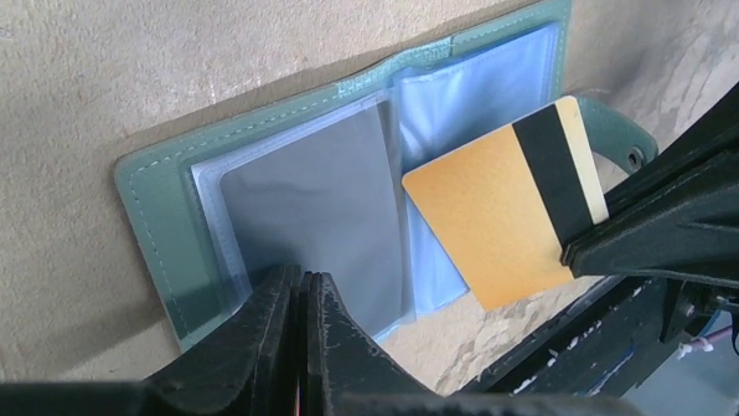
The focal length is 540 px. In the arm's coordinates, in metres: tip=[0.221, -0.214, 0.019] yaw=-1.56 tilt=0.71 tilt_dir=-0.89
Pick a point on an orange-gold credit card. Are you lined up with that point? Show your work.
Orange-gold credit card: pixel (506, 196)
Where the gripper would land if it went straight down: (286, 263)
Offset right in the image: about 0.071 m
Offset up in the image: about 0.011 m
Image right, in the arm's axes = (cos(yaw), sin(yaw)) = (cos(-1.56), sin(-1.56)) = (0.011, -1.000)
Image up, in the arm's axes = (-sin(yaw), cos(yaw)) = (1.000, 0.011)
Move = offset right * image right + offset up * image up = 0.071 * (0.011, -1.000) + 0.011 * (1.000, 0.011) = (0.012, -0.071) m
Goal = tip + move = (0.221, -0.214) + (0.012, -0.071) = (0.233, -0.285) m
Distance to move = sqrt(0.012^2 + (-0.071)^2) = 0.072 m
Lined up (within 0.02 m)? 0.072 >= 0.02, so no
